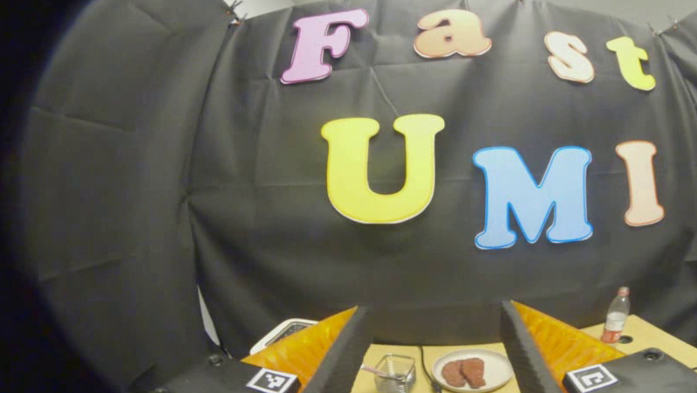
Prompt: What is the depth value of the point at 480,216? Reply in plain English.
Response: Around 698mm.

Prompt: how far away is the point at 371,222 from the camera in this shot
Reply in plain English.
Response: I'd estimate 770mm.

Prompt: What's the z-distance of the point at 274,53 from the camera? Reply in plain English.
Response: 893mm, roughly.

